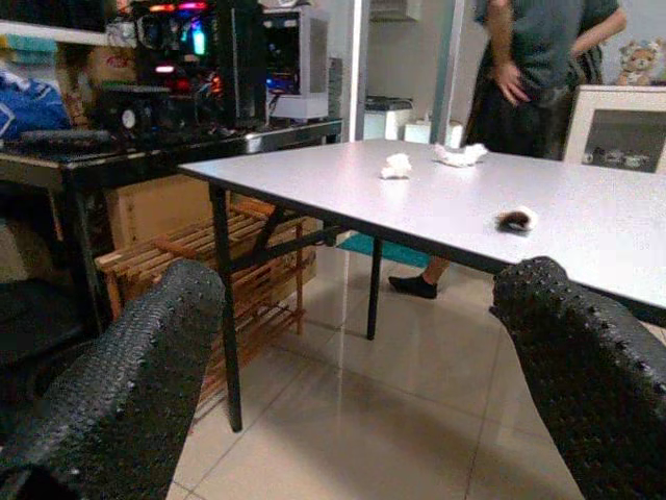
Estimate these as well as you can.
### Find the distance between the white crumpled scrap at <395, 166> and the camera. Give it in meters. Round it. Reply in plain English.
The white crumpled scrap at <395, 166> has a depth from the camera of 0.81 m.

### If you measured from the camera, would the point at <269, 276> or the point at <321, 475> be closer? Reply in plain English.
The point at <269, 276> and the point at <321, 475> differ in depth, and the closer of them is the point at <321, 475>.

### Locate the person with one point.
<531, 63>

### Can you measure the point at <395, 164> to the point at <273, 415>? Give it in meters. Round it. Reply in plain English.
distance from the point at <395, 164> to the point at <273, 415> is roughly 0.75 m

